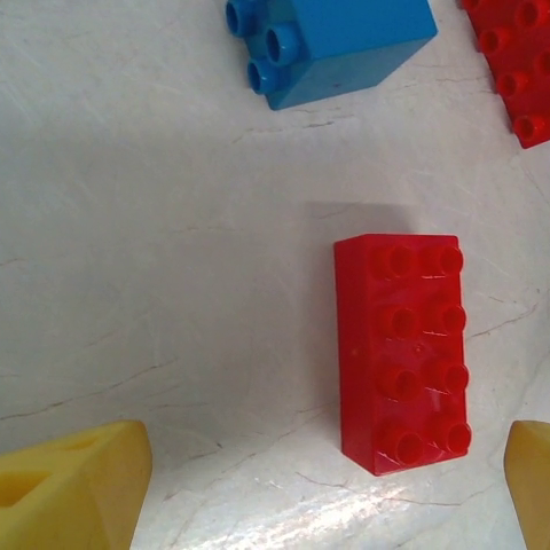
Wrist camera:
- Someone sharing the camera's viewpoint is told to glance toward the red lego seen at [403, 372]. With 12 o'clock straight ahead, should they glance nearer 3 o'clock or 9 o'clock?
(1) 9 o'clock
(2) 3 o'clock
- (2) 3 o'clock
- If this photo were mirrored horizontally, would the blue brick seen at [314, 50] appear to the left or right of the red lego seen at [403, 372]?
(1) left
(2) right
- (2) right
